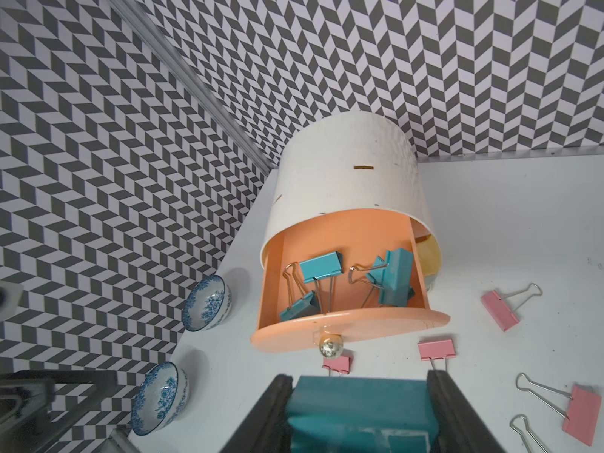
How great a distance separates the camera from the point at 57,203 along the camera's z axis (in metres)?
0.562

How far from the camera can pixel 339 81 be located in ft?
1.665

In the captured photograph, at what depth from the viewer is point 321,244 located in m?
0.311

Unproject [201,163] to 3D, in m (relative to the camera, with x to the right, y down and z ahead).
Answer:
(-0.270, -0.161, 0.758)

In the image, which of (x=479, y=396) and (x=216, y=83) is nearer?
(x=479, y=396)

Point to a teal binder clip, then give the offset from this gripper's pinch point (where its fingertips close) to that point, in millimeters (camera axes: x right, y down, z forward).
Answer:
(359, 408), offset (-2, -4, -20)

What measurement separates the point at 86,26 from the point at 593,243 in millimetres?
953

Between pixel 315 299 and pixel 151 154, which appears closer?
pixel 315 299

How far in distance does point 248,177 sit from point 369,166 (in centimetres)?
63.8

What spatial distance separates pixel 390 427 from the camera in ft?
0.218

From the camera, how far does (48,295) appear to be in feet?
1.838

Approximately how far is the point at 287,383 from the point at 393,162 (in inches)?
10.57

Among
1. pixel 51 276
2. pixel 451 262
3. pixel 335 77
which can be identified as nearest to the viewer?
pixel 451 262

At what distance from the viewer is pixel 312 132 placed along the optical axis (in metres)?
0.356

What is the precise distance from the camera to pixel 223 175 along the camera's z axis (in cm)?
81.4

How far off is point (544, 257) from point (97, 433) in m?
0.945

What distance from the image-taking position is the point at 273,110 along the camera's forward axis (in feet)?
2.142

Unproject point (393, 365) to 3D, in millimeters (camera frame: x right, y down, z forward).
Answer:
(140, 196, 362)
